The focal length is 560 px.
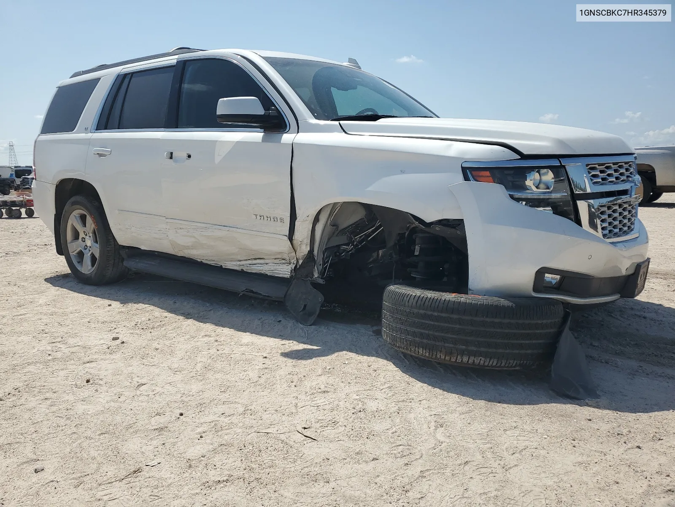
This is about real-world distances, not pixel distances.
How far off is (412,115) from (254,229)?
4.91ft

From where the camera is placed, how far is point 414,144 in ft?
10.7

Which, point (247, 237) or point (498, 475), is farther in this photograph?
point (247, 237)

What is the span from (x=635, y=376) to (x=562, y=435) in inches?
38.7

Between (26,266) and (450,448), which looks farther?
(26,266)

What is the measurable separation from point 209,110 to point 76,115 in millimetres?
2018

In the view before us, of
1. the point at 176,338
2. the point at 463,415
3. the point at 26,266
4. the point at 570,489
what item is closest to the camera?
the point at 570,489

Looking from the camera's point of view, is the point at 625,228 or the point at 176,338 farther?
the point at 176,338

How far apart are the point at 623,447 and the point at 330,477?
1268 mm

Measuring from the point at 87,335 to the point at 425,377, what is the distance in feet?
8.06

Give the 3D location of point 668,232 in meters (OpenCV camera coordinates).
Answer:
(5.05, -0.32, 8.61)

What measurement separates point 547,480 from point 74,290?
4.71 meters

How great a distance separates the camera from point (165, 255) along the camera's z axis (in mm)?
5074

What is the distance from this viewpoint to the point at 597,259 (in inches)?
120

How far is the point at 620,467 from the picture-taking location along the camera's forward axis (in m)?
2.27

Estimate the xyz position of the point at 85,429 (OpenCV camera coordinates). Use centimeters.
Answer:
(-119, 83, 267)

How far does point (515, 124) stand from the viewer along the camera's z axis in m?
3.41

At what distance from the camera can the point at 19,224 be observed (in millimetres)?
12195

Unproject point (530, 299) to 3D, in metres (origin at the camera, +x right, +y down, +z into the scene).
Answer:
(1.02, 0.24, 3.00)

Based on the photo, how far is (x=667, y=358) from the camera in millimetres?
3500

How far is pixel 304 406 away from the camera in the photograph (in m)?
2.86

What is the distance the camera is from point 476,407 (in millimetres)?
2818

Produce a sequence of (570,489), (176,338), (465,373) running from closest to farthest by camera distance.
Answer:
(570,489) → (465,373) → (176,338)
